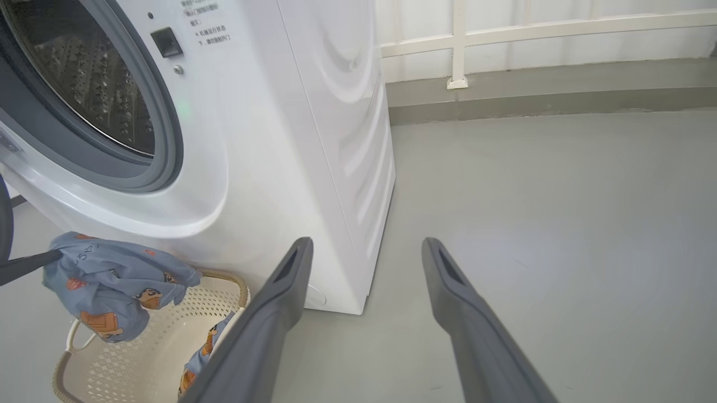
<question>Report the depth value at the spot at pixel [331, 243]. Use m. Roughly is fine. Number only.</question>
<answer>0.35</answer>
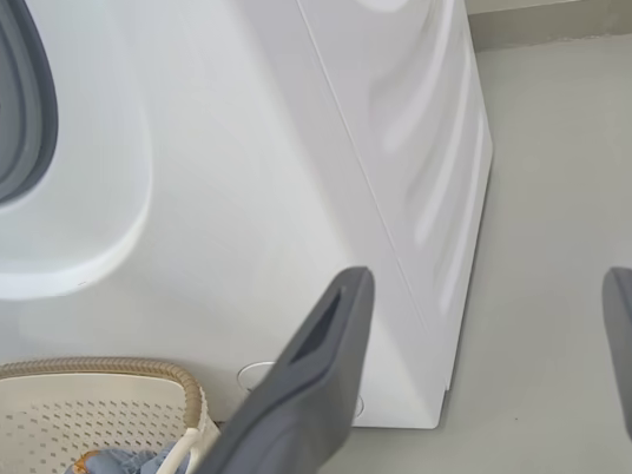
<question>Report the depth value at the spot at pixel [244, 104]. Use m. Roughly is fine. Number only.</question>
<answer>0.31</answer>
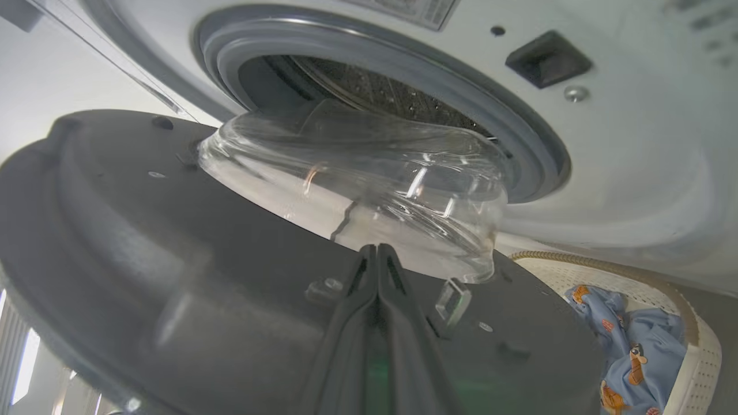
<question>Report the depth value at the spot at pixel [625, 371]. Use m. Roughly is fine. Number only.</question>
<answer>0.34</answer>
